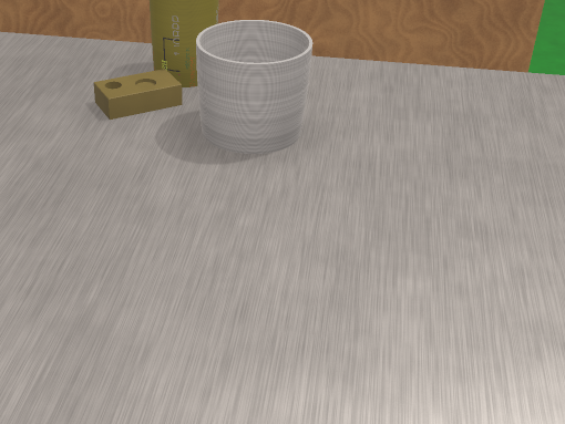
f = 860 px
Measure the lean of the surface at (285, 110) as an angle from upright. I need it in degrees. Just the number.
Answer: 3
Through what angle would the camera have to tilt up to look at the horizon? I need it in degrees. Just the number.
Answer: 33
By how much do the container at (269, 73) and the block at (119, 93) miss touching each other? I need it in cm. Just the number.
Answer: 4
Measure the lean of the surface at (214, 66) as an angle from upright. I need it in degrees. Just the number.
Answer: 1
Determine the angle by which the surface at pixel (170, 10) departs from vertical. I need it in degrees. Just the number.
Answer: 1
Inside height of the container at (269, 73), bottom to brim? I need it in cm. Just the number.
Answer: 9
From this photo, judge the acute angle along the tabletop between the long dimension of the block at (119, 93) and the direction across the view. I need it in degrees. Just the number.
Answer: 30
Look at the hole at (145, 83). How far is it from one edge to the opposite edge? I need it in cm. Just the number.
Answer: 2
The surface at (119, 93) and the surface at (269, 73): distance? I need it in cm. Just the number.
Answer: 17
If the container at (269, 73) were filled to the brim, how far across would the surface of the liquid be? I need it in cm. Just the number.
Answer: 10
